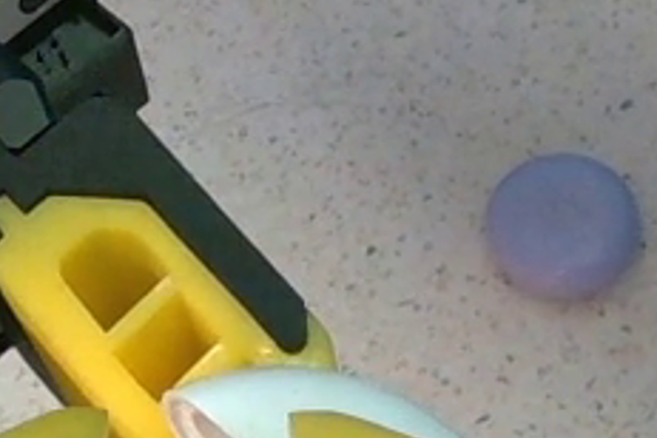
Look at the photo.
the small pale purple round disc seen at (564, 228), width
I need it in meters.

0.048 m

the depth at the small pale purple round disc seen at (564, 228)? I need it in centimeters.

36.0 cm

